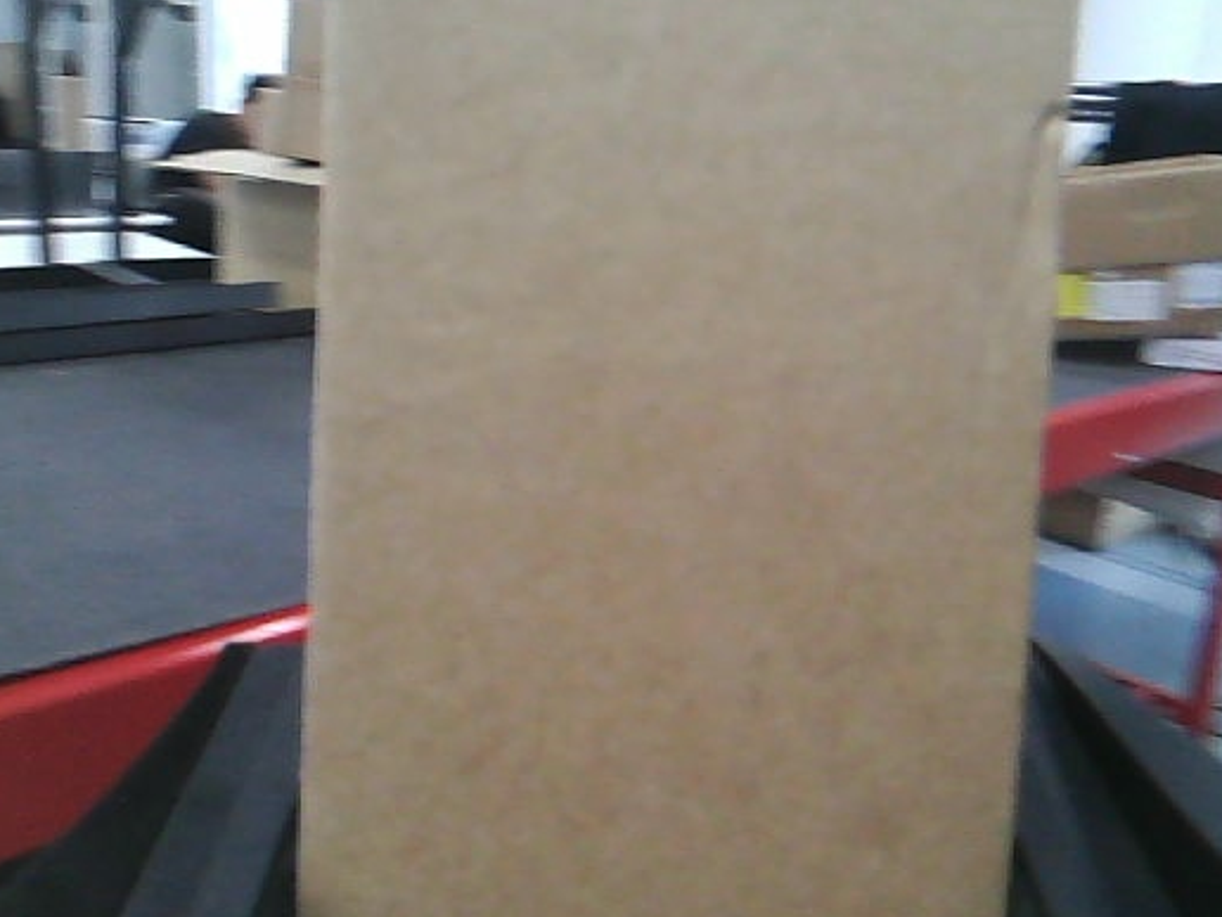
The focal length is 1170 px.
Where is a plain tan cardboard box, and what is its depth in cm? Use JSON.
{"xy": [683, 437], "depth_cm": 7.3}
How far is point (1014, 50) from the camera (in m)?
0.075
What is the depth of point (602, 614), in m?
0.075
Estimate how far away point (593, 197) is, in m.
0.071
